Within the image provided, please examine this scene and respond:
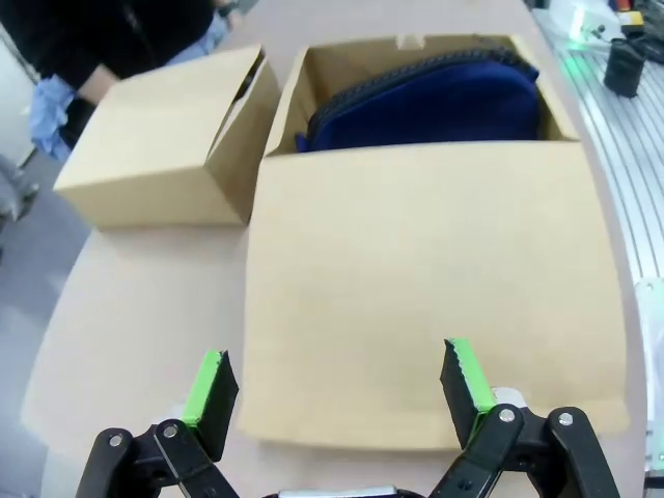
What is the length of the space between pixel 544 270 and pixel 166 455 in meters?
0.210

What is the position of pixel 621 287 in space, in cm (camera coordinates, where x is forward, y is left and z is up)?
(23.5, -23.0, -2.7)

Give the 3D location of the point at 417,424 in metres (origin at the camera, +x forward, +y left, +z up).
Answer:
(0.185, -0.046, -0.092)

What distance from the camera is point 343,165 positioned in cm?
26.0

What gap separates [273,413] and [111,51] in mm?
693

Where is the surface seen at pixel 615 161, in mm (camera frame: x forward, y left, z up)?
(466, -453, 149)

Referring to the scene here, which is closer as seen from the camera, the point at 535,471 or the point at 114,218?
the point at 535,471

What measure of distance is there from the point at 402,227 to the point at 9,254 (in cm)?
262.9

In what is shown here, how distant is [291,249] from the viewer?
0.245 meters

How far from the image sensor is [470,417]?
0.099 m

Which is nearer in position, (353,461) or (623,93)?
(353,461)

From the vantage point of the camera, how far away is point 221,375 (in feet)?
0.406

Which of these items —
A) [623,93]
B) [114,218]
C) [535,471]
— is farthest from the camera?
[623,93]

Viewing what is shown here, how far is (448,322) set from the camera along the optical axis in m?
0.203

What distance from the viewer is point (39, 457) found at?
0.881 feet

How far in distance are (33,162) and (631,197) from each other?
355.1cm

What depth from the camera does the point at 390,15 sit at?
1.830 feet

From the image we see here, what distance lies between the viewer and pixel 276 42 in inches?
23.04

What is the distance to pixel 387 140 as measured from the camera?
11.64 inches

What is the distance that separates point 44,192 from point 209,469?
2.802 metres

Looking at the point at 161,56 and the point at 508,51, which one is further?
the point at 161,56

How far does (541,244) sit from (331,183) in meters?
0.144

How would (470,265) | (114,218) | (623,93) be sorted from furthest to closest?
1. (623,93)
2. (114,218)
3. (470,265)
